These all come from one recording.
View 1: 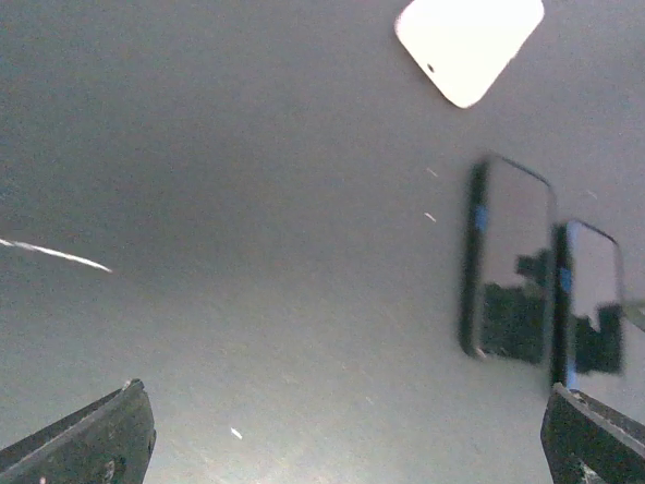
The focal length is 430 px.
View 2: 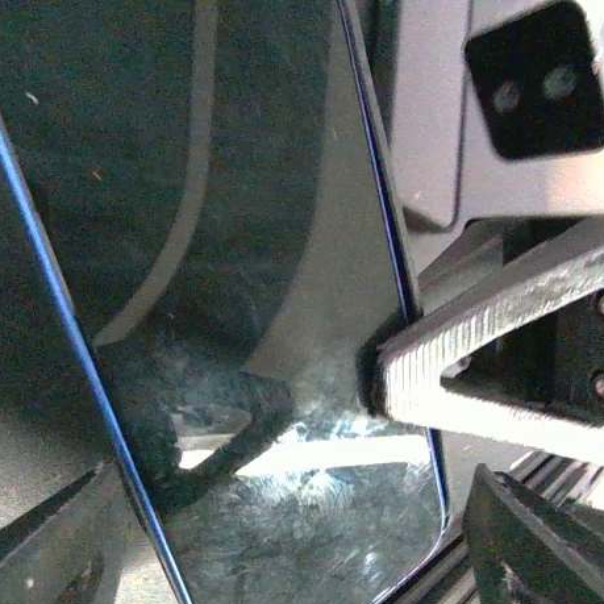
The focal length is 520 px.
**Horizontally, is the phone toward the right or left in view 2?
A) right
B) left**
B)

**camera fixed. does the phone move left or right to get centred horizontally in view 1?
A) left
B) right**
A)

